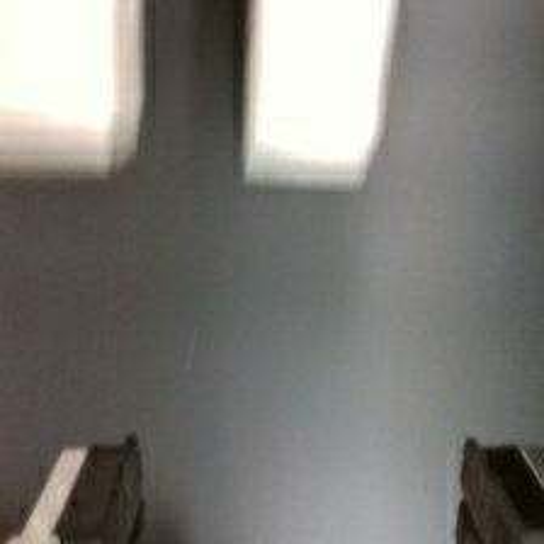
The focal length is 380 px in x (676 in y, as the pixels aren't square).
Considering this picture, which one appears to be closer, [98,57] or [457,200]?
[98,57]

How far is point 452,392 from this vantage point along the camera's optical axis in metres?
0.143

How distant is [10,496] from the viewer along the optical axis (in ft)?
0.409

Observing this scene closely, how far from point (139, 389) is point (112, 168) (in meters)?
0.041

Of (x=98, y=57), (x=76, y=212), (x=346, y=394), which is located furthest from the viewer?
(x=346, y=394)

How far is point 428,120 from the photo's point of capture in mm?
127

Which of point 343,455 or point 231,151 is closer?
point 231,151

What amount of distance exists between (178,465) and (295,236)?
0.059 metres

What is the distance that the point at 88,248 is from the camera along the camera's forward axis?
0.119m

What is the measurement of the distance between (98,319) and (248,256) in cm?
4.9

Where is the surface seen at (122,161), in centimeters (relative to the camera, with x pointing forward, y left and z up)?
(11.6, 4.6, 1.8)

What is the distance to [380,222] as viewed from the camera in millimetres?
130

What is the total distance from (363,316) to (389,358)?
0.045 ft

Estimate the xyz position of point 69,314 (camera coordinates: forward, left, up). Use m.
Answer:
(0.121, 0.065, -0.008)

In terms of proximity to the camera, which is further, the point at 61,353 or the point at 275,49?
the point at 61,353

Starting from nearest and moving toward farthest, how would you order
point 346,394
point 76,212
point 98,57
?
point 98,57, point 76,212, point 346,394

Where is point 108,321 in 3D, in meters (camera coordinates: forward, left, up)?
(0.122, 0.053, -0.010)

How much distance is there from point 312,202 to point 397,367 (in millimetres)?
47

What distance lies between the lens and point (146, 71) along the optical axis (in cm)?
11.3

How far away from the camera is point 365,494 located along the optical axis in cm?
14.4

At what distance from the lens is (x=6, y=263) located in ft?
0.380

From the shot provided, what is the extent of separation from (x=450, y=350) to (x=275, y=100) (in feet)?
0.295

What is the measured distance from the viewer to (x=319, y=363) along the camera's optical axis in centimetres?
13.4
